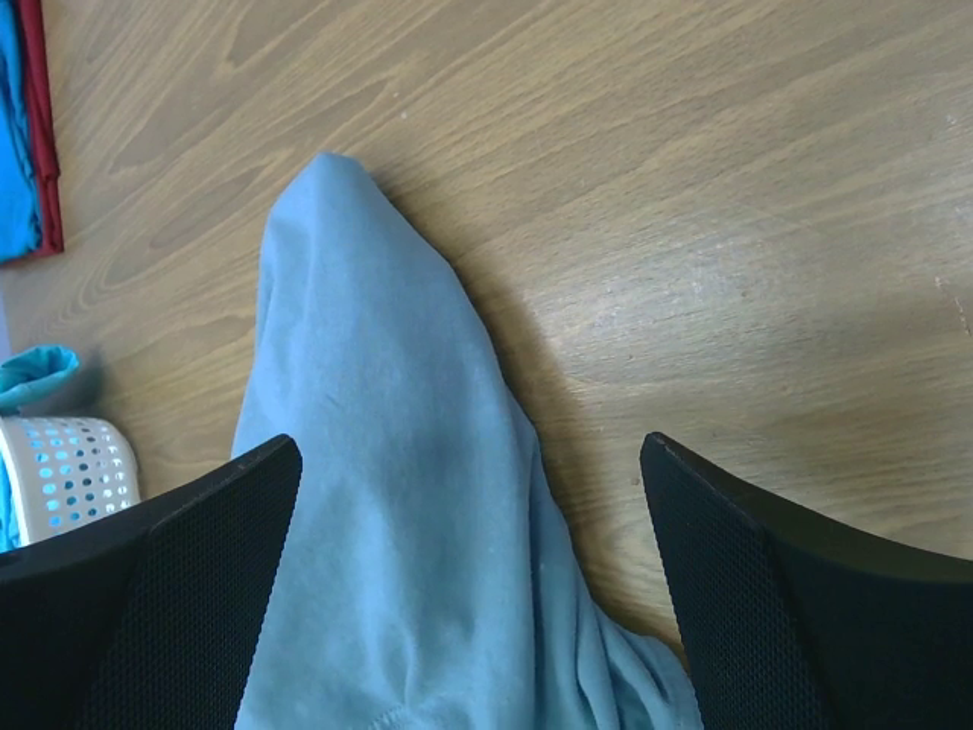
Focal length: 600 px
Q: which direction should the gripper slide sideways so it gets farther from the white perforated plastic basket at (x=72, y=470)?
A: right
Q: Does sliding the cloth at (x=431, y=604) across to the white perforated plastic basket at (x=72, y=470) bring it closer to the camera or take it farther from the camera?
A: farther
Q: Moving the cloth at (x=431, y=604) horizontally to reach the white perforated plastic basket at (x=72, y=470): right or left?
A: left
